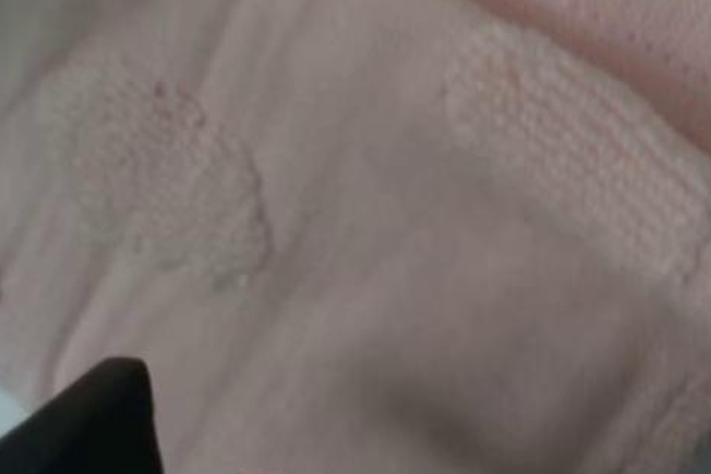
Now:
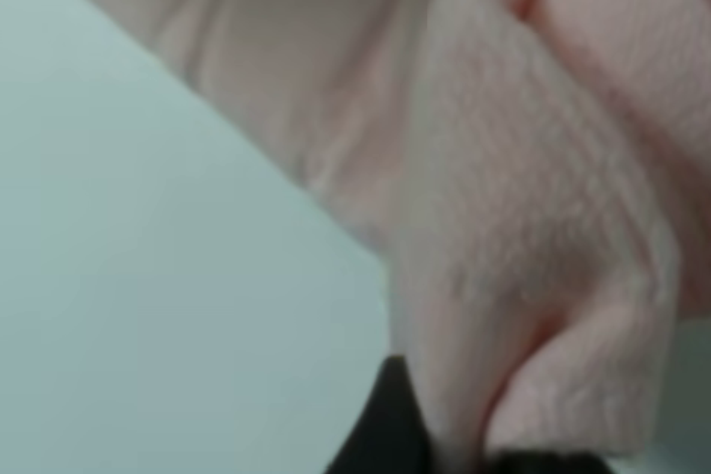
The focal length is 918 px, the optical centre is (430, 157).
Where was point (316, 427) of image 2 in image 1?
out of view
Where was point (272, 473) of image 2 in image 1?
out of view
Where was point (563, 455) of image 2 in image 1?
on the gripper
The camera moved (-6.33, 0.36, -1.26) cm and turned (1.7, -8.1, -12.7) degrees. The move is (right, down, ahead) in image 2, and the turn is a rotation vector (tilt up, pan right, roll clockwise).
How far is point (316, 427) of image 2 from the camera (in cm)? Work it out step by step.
Match in image 1: out of view, so can't triangulate
Depth by eye ≈ 21.2 cm
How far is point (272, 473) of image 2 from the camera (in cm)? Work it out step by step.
Match in image 1: out of view, so can't triangulate
Depth by eye ≈ 22.0 cm
